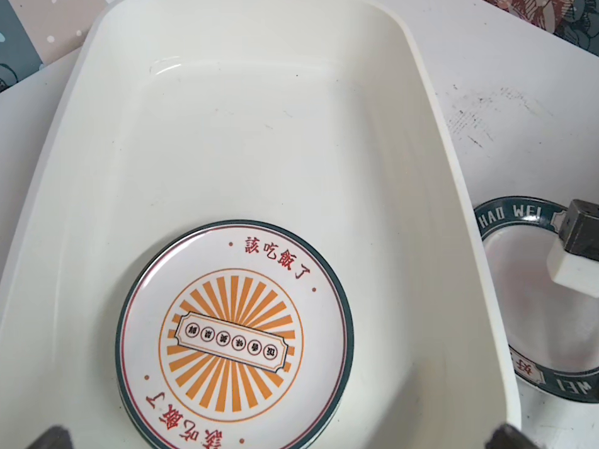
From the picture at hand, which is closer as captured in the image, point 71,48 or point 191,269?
point 191,269

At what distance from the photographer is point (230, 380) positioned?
0.320 meters

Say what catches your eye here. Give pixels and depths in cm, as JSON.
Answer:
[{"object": "plastic bin", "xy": [252, 147], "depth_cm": 45.2}, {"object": "sunburst plate", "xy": [233, 344], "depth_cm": 33.3}]

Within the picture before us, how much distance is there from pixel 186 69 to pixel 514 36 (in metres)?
0.449

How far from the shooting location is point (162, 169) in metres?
0.425

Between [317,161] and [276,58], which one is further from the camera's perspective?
[276,58]

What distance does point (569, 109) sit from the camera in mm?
530

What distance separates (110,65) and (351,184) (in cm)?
26.9

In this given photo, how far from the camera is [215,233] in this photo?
1.212 ft

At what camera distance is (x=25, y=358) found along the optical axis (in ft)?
0.901

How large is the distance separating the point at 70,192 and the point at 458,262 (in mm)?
316

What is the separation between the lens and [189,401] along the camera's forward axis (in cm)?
30.9

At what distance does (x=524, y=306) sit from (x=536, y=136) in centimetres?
21.0

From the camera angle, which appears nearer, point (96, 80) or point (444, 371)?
point (444, 371)

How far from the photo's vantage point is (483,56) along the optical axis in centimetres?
56.5

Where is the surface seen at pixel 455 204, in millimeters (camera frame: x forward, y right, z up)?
(341, 121, 15)

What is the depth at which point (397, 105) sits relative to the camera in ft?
1.460

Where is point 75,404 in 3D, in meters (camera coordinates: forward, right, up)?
(0.315, -0.167, -0.124)
